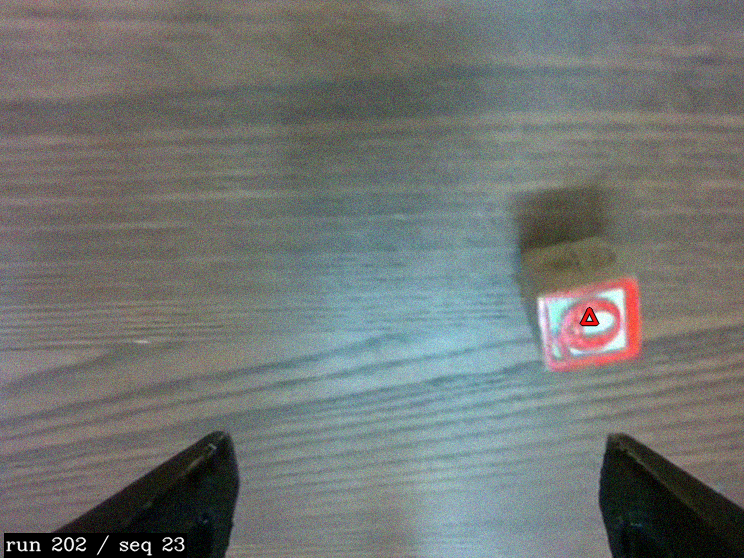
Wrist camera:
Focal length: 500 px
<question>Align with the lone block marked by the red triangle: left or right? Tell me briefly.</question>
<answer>The lone block marked by the red triangle lies to the gripper's right.</answer>
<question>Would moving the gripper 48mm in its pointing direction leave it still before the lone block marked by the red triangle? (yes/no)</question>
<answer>Yes</answer>
